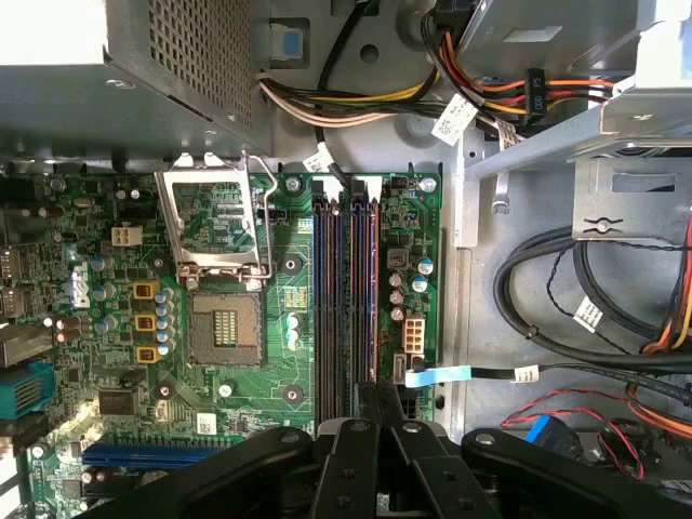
Of the pair pixel (x=534, y=434) and pixel (x=109, y=77), the one farther out is pixel (x=534, y=434).
Pixel (x=305, y=341) lies at roughly 0.24 metres from the camera.
The picture puts pixel (x=573, y=303) at a depth of 0.24 metres.
Pixel (x=663, y=262) sits 0.24 metres from the camera.
